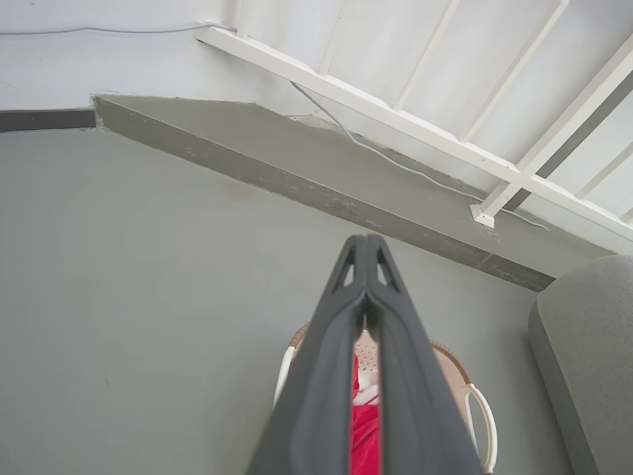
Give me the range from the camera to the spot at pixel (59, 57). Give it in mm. about 597 millimetres
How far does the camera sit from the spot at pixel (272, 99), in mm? about 901 millimetres
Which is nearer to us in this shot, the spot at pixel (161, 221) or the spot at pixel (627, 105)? the spot at pixel (161, 221)
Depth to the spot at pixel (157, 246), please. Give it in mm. about 590 millimetres
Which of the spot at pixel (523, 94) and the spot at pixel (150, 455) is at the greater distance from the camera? the spot at pixel (523, 94)
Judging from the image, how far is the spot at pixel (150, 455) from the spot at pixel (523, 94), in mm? about 1118 millimetres
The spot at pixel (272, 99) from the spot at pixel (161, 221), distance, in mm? about 477 millimetres
